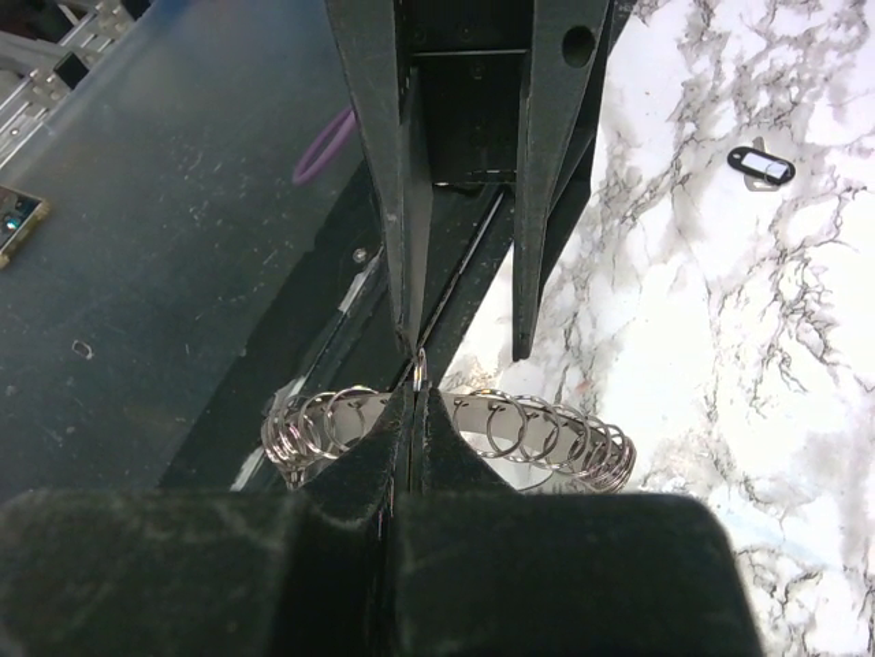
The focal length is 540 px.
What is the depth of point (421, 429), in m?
0.11
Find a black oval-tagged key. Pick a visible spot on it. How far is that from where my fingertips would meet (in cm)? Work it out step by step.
Where the fingertips would meet: at (419, 402), depth ≈ 14.9 cm
Black oval-tagged key: at (748, 160), depth ≈ 41.1 cm
Ahead = object depth − fingertip depth = 41.1 − 14.9 = 26.2 cm
Right of the fingertips ≈ 24.4 cm
Down from the fingertips ≈ -15.2 cm
Straight-line distance = √(ahead² + right² + down²) = √(26.2² + 24.4² + (-15.2)²) = 38.9 cm
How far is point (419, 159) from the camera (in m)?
0.17
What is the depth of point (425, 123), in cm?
18.2
